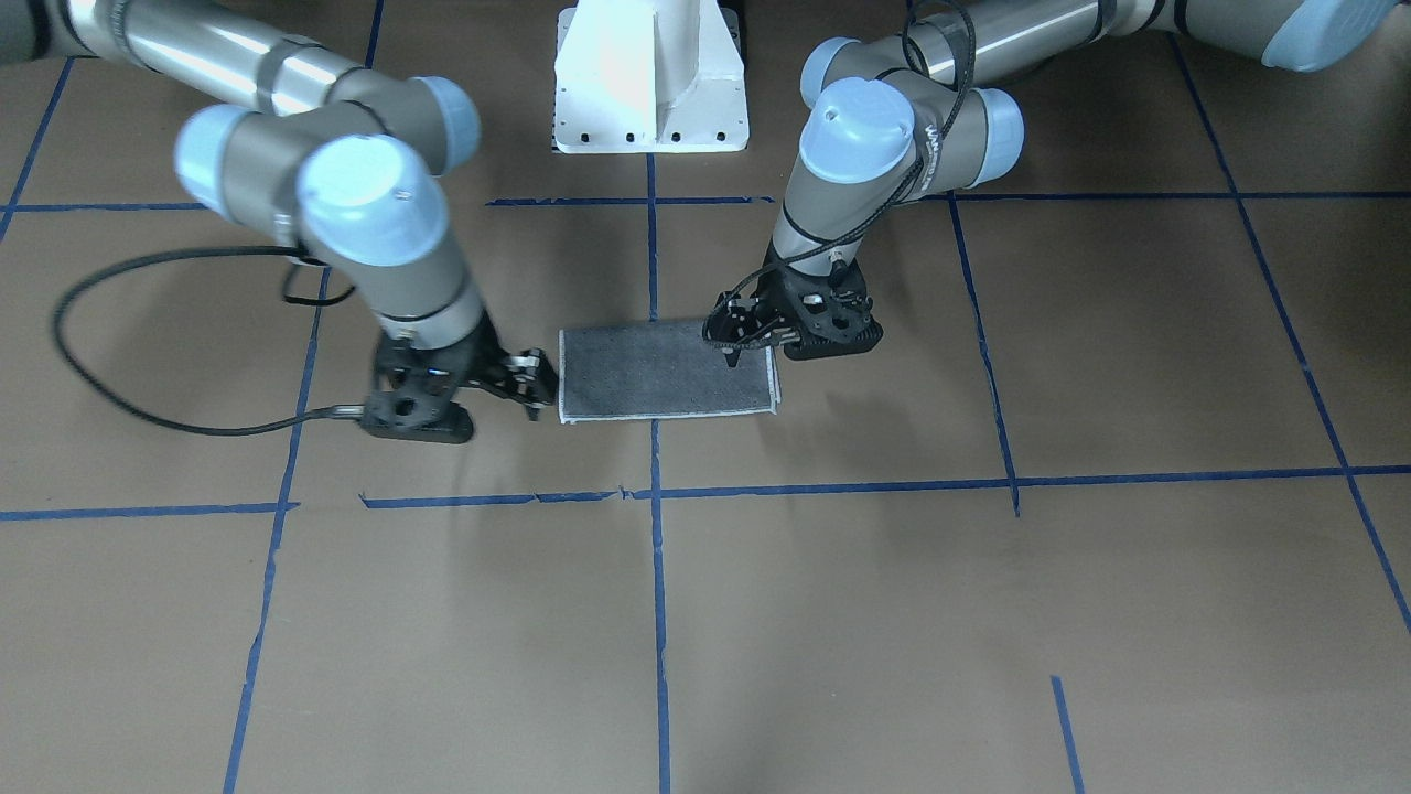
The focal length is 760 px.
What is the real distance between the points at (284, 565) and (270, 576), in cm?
1.7
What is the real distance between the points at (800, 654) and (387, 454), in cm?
49.4
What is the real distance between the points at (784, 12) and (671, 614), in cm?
89.5
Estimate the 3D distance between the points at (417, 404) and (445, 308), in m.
0.076
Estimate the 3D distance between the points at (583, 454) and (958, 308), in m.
0.495
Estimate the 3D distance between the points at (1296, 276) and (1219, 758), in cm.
63.2
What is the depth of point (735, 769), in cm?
72.6
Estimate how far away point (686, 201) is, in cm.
100.3
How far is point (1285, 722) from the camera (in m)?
0.764
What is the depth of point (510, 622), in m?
0.774
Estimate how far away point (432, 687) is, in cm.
74.7
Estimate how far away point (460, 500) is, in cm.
81.9
